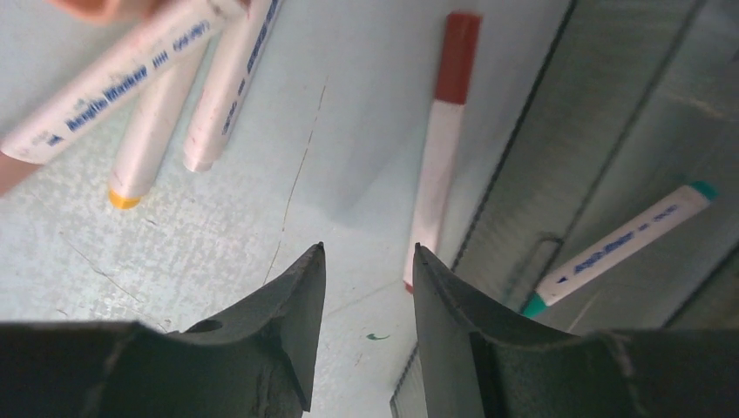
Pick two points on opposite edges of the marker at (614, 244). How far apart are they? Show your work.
True size ≈ 1.3 cm
Endpoints: (608, 235), (623, 259)
Size in the image = sqrt((623 - 608)^2 + (259 - 235)^2) = 28 px
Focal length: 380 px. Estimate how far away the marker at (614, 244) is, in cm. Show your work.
Depth = focal length * true size / size in the image = 380 * 1.3 / 28 = 17.6 cm
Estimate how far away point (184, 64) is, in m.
0.118
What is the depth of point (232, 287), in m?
0.171
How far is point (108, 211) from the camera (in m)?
0.143
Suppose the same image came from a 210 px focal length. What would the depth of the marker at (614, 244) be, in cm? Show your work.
Depth = focal length * true size / size in the image = 210 * 1.3 / 28 = 9.8 cm
